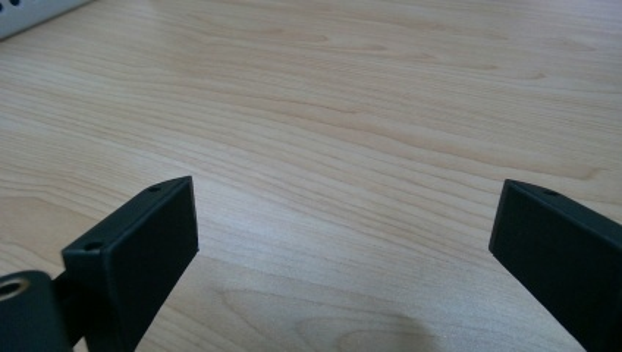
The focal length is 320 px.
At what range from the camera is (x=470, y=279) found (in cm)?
12.4

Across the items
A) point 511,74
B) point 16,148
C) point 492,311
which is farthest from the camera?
point 511,74

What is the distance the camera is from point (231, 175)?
161 mm

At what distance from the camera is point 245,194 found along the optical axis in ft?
0.500

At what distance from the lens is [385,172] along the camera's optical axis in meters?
0.163

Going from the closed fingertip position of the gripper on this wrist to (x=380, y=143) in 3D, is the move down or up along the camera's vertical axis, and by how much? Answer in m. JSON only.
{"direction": "up", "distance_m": 0.025}

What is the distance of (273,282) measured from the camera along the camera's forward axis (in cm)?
12.3

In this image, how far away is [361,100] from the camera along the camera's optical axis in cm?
20.7

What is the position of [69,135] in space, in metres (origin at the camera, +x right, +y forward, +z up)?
(-0.137, 0.181, 0.023)

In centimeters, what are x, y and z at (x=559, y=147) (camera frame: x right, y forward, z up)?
(14.0, 17.8, 1.6)

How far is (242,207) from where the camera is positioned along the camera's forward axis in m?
0.147

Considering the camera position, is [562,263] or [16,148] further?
[16,148]

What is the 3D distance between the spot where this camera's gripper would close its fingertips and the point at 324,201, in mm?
38

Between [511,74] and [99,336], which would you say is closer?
[99,336]

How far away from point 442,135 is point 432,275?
0.090 meters

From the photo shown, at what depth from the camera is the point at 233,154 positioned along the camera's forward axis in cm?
17.1

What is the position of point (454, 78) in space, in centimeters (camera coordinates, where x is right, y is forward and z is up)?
(10.3, 22.8, 7.0)

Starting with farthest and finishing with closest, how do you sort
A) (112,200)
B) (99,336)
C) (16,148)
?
(16,148), (112,200), (99,336)

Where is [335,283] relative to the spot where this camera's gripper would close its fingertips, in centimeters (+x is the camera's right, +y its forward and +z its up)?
(0.1, 1.0, -3.5)

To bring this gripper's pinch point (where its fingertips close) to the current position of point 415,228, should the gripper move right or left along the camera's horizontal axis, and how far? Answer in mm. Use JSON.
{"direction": "right", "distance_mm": 37}

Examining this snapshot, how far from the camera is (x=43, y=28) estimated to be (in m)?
0.277

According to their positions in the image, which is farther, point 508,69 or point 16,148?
point 508,69

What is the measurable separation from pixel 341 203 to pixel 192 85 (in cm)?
13.8

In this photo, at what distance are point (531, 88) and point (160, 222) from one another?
0.248 m

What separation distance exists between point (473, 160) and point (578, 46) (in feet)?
0.633

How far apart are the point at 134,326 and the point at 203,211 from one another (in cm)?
8.4

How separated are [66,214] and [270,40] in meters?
0.196
